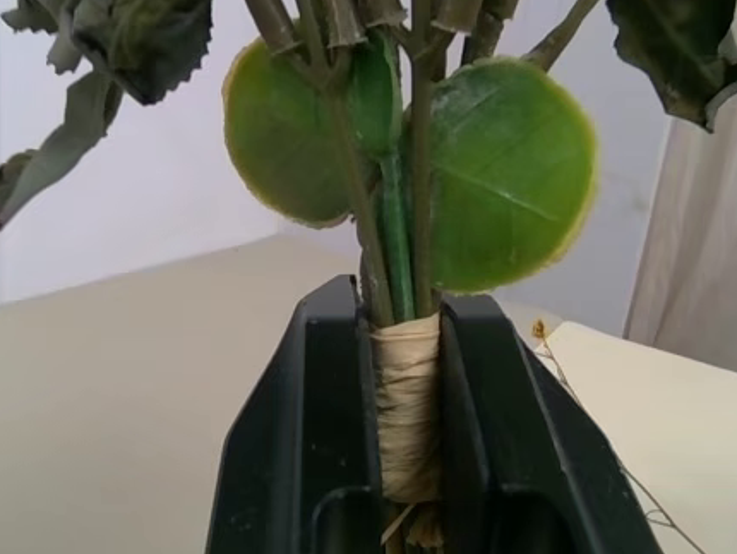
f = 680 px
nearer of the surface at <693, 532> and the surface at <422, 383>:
surface at <422, 383>
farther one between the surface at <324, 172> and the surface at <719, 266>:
surface at <719, 266>
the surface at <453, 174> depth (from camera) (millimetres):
78
